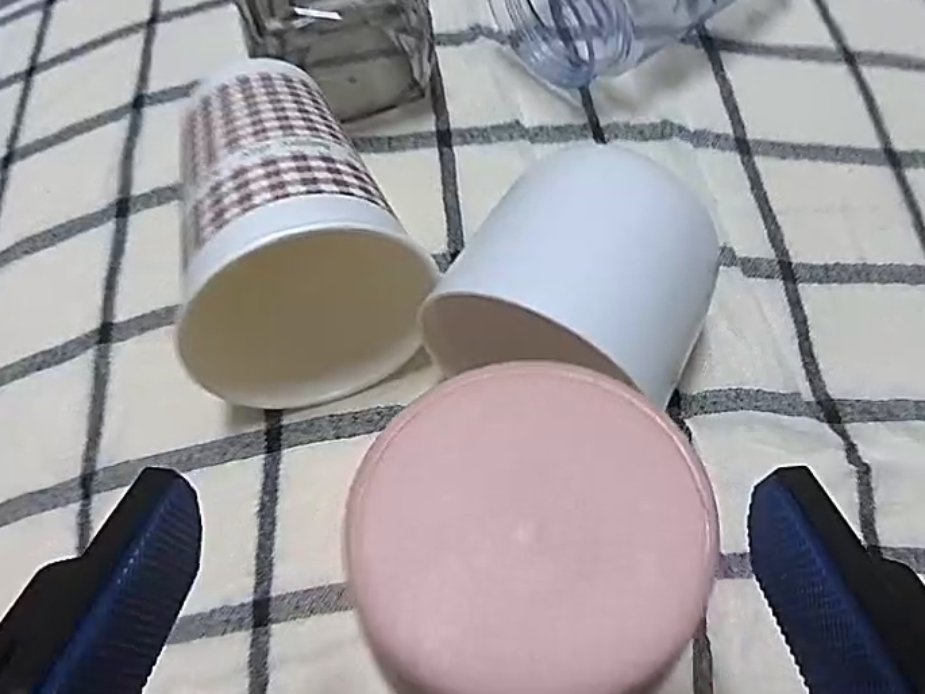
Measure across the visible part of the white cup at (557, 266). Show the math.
Actual size ≈ 6.7 cm
Opposite edges: (462, 252), (713, 289)
Size in pixels = √((713 - 462)² + (289 - 252)²) = 254 px
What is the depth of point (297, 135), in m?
0.230
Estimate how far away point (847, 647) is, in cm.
7.9
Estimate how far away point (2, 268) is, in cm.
27.9
